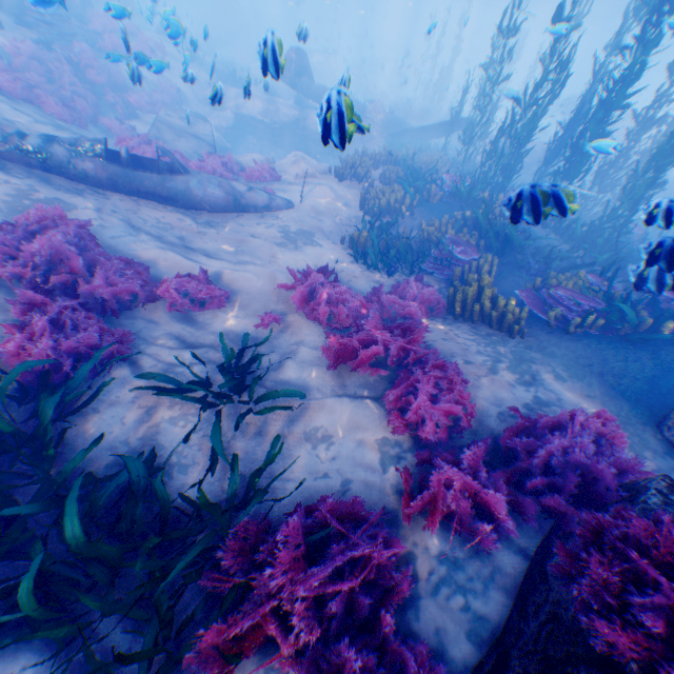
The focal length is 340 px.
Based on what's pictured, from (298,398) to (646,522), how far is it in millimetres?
3670

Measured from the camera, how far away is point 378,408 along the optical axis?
15.1ft

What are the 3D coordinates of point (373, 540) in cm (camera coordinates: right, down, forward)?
(33, 183, 303)

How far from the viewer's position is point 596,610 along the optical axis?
6.87 ft

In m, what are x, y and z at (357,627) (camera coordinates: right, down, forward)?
(0.17, 2.44, 2.83)

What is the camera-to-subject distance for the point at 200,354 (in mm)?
5215

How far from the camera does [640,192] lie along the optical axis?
28.7ft

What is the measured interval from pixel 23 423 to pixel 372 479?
4.01 metres

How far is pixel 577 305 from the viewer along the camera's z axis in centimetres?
638

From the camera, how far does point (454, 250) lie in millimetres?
8148

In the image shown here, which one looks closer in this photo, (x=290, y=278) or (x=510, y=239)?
(x=290, y=278)

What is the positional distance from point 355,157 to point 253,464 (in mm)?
12300

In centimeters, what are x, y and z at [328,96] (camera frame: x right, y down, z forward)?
(-10, -265, 371)

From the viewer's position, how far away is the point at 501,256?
29.2 feet

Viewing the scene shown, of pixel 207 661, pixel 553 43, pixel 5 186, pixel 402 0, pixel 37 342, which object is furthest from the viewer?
pixel 402 0

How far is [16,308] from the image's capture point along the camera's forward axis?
14.5 ft

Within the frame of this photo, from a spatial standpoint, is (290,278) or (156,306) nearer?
(156,306)

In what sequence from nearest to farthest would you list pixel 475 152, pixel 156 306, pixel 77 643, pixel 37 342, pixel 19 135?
pixel 77 643, pixel 37 342, pixel 156 306, pixel 19 135, pixel 475 152

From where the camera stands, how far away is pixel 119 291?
550 cm

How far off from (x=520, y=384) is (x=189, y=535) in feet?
15.4

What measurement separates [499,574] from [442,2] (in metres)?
74.1

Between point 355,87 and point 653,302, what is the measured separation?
35393 mm

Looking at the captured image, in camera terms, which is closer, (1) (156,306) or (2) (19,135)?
(1) (156,306)
